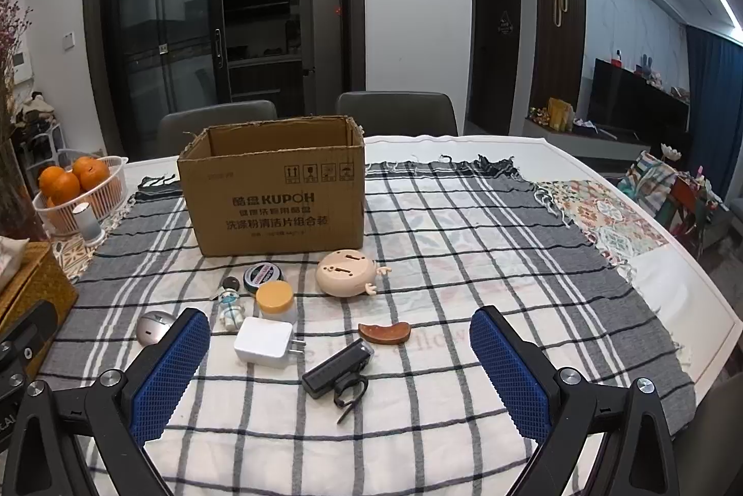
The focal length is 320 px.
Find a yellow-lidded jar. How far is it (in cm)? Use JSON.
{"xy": [275, 300], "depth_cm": 31.1}
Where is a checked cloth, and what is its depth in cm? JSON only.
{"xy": [462, 255], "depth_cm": 41.4}
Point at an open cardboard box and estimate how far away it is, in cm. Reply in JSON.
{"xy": [278, 193], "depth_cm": 37.1}
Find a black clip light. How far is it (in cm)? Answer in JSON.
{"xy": [339, 371], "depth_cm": 25.4}
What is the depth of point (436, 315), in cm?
33.1
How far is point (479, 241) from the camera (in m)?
0.439
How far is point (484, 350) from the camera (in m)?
0.094
